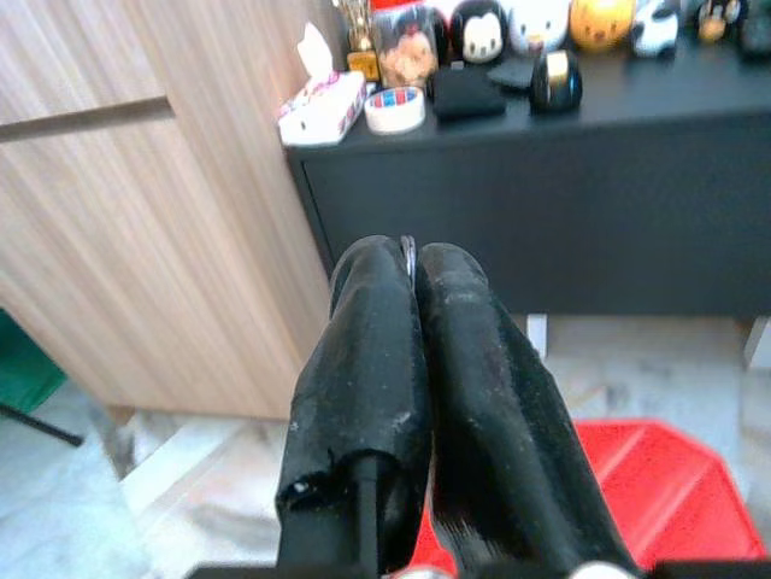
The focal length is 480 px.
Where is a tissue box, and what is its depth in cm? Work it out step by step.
Position in the image: (319, 115)
Endpoints: (320, 82), (324, 144)
Size in the image = sqrt((324 - 320)^2 + (144 - 82)^2) = 62 px
Real size: about 8.9 cm
Distance from the camera = focal length * real size / size in the image = 480 * 8.9 / 62 = 68.9 cm
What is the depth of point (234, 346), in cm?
78.8
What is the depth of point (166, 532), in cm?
88.0
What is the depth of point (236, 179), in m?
0.614
